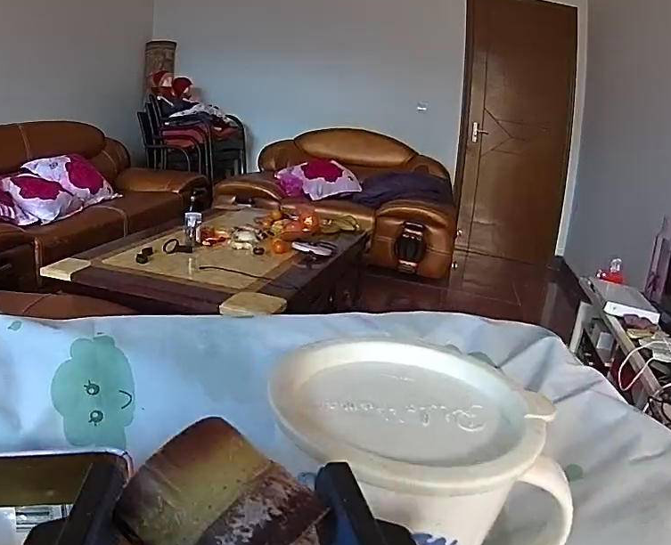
Prompt: which is deeper the brown cut cylindrical chunk @ (219, 529) or the surface at (590, 8)
1: the brown cut cylindrical chunk @ (219, 529)
2: the surface at (590, 8)
Response: 2

Prompt: How much distance lies between the brown cut cylindrical chunk @ (219, 529) and the surface at (13, 55), point to point?
1: 3.61 m
2: 1.15 m
3: 6.40 m
4: 2.04 m
Response: 1

Prompt: Depth to the surface at (4, 30), please.
1: 2.68 m
2: 3.95 m
Response: 1

Prompt: Estimate depth: the surface at (414, 246).
1: 1.68 m
2: 12.39 m
3: 6.36 m
4: 3.26 m
Response: 4

Prompt: How do the surface at (13, 55) and the surface at (216, 179) compare, which is closer to the camera?
1: the surface at (13, 55)
2: the surface at (216, 179)
Response: 1

Prompt: Tell me the distance from the viewpoint to the surface at (88, 175).
1: 2.88 m
2: 1.63 m
3: 0.92 m
Response: 1

Prompt: Length of the straight line joining the surface at (216, 179) and the surface at (414, 246)?
1: 1.60 m
2: 2.32 m
Response: 1

Prompt: Need depth of the surface at (633, 19) from the camera.
1: 0.74 m
2: 2.84 m
3: 1.45 m
Response: 2

